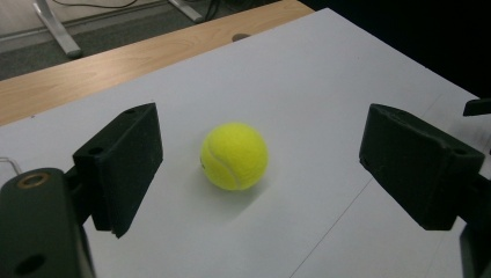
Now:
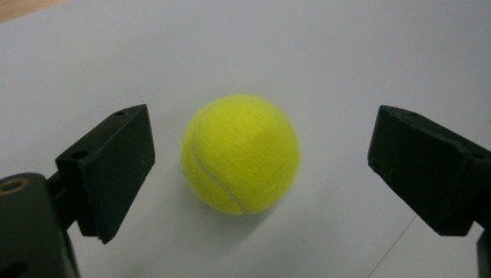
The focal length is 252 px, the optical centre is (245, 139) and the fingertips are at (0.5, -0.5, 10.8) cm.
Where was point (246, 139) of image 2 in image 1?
[238, 140]
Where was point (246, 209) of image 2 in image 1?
[238, 180]
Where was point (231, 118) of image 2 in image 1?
[229, 130]
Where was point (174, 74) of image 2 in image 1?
[188, 122]
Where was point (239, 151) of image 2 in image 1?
[234, 145]
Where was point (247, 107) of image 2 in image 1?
[237, 126]
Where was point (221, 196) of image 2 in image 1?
[224, 171]
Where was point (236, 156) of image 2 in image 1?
[233, 148]
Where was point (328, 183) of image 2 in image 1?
[293, 181]
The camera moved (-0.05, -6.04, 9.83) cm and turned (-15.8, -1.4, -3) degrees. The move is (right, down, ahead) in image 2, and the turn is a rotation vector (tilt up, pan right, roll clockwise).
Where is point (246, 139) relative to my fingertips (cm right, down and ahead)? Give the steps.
Same point in image 1: (238, 140)
Lens distortion: small
Without the rotation = (238, 140) rotated by (15.8, 1.4, 3) degrees = (246, 69)
Parallax in y = 69 - 139 = -70 px
Pixels from centre = 69 - 139 = -70 px
Depth = (focal length * move down - pixels from centre * move ahead) / parallax = (252 * (-6.04) - (-70) * 9.83) / (-70) = (-1522.08 - (-688.1)) / (-70) = -833.98 / (-70) = 11.9 cm
Right of the camera = (x - centre x) * depth / focal length = (246 - 245) * 11.9 / 252 = 0.0 cm
Down from the camera = (y - centre y) * depth / focal length = (139 - 139) * 11.9 / 252 = 0.0 cm
Offset = (right, down, depth) - fingertips = (0.0, 0.0, 11.9) - (0.5, -0.5, 10.8) = (-0.5, 0.5, 1.1) cm
If I closed now, would that point be between the fingertips? maybe
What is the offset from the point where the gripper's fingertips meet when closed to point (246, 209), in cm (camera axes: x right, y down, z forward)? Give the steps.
Same point in image 1: (238, 180)
Lens distortion: small
Without the rotation = (238, 180) rotated by (15.8, 1.4, 3) degrees = (244, 110)
Parallax in y = 110 - 209 = -99 px
Pixels from centre = 110 - 139 = -29 px
Depth = (focal length * move down - pixels from centre * move ahead) / parallax = (252 * (-6.04) - (-29) * 9.83) / (-99) = (-1522.08 - (-285.07)) / (-99) = -1237.01 / (-99) = 12.5 cm
Right of the camera = (x - centre x) * depth / focal length = (246 - 245) * 12.5 / 252 = 0.0 cm
Down from the camera = (y - centre y) * depth / focal length = (209 - 139) * 12.5 / 252 = 3.5 cm
Offset = (right, down, depth) - fingertips = (0.0, 3.5, 12.5) - (0.5, -0.5, 10.8) = (-0.5, 4.0, 1.7) cm
If I closed now, would that point be between the fingertips? no
